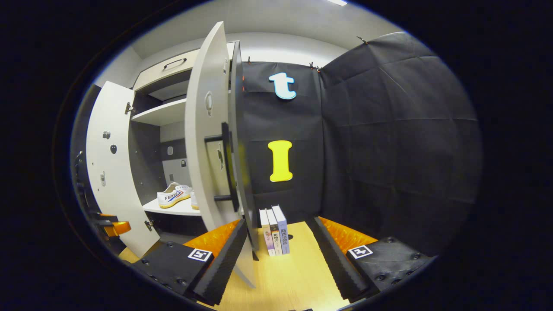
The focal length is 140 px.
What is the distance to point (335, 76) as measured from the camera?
78.7 centimetres

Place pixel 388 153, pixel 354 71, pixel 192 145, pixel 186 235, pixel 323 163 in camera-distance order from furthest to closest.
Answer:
pixel 323 163
pixel 354 71
pixel 388 153
pixel 186 235
pixel 192 145

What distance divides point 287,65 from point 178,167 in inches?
46.58

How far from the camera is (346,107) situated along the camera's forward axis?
0.765 metres

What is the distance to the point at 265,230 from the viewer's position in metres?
0.483

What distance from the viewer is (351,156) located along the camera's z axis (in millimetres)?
787

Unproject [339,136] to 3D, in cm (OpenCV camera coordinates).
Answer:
(42.8, -17.7, 86.2)

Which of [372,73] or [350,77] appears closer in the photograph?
[372,73]

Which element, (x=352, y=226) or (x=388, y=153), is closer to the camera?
(x=388, y=153)

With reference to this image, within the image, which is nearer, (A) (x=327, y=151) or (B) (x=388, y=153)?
(B) (x=388, y=153)

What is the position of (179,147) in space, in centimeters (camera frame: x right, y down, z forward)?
(-53.2, -7.5, 60.9)

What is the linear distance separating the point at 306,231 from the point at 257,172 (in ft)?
1.721

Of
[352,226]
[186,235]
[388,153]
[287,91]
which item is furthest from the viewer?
[287,91]

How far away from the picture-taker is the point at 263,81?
0.867m

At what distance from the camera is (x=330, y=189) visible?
97.1 centimetres

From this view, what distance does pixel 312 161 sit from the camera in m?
0.993

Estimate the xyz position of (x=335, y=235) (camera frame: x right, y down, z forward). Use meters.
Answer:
(0.050, 0.074, 0.093)

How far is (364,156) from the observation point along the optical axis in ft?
2.260

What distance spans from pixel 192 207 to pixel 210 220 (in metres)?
0.357

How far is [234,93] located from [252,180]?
0.633 m

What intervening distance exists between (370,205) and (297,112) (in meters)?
0.864

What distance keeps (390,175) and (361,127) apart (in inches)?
14.09

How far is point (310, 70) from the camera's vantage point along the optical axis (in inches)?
37.92
